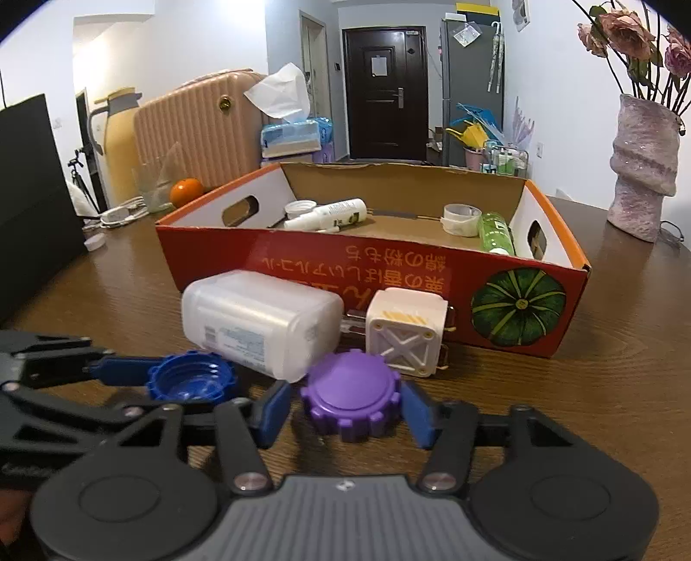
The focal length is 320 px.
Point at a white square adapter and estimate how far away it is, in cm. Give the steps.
Pixel: (406, 337)
Edge pixels: (365, 324), (442, 338)
Size in the image = sqrt((442 - 365)^2 + (338 - 324)^2) = 78 px
True size ≈ 4.2 cm
Distance from the camera = focal length * true size / size in the image = 320 * 4.2 / 78 = 17.2 cm
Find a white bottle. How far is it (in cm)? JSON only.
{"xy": [328, 214], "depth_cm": 34.4}
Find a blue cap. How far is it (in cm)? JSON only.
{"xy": [192, 380], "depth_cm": 17.3}
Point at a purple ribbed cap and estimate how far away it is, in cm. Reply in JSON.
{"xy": [351, 395], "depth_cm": 14.2}
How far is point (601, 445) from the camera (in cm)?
12.7
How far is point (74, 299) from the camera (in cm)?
29.2
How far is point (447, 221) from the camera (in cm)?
33.5
